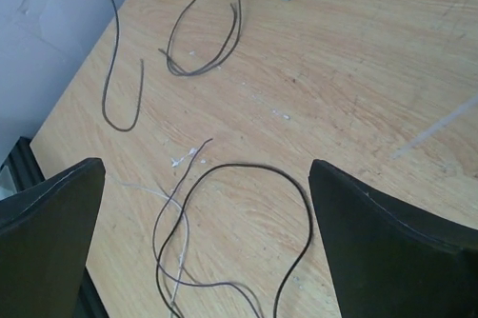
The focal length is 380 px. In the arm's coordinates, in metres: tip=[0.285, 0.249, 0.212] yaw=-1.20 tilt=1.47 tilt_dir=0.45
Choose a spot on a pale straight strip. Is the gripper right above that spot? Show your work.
Pale straight strip: at (463, 111)
Where the gripper would land: (378, 257)
Error right in the image ≈ 0.087 m
Error up in the image ≈ 0.094 m
Image right, in the arm's axes = (cos(yaw), sin(yaw)) = (cos(-1.20), sin(-1.20)) = (0.362, -0.932)
Image up, in the arm's axes = (-sin(yaw), cos(yaw)) = (0.932, 0.362)
Move = error right × image right + error up × image up = 0.087 × (0.362, -0.932) + 0.094 × (0.932, 0.362) = (0.119, -0.047) m
Target = tip + move = (0.285, 0.249) + (0.119, -0.047) = (0.404, 0.202) m
Length of the move = √(0.119² + (-0.047)²) = 0.128 m
Lined up (within 0.02 m)? 0.128 ≥ 0.02, so no
